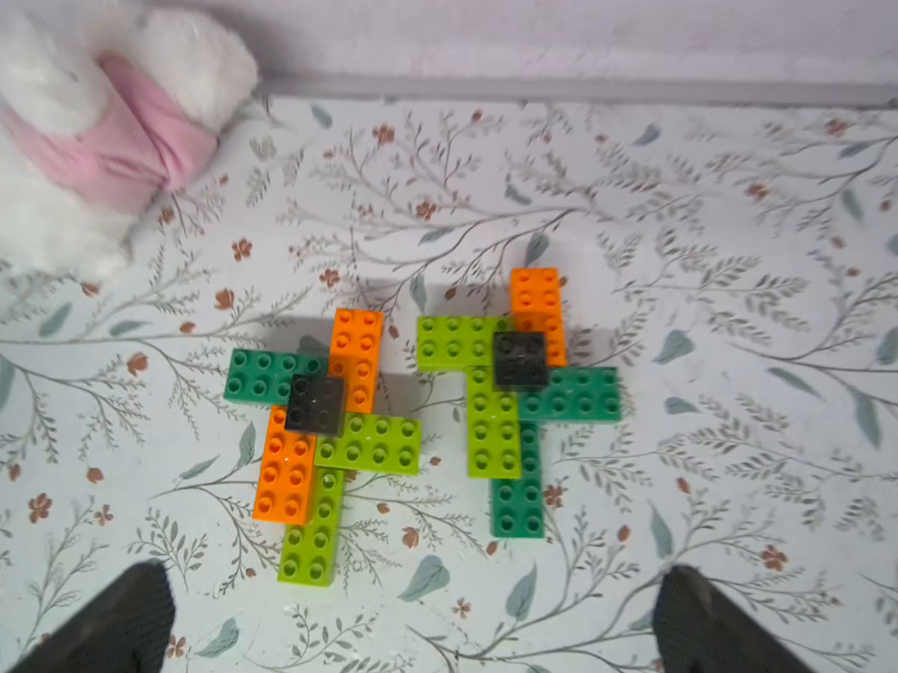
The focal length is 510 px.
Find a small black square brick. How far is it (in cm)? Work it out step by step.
Pixel: (316, 391)
Endpoints: (288, 401), (343, 407)
Size in the image = √((343 - 288)² + (407 - 401)²) = 55 px
Physical size ≈ 3.5 cm
Distance = focal length × physical size / size in the image = 510 × 3.5 / 55 = 32.5 cm
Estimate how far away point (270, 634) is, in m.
0.329
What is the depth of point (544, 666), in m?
0.319
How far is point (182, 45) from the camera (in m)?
0.358
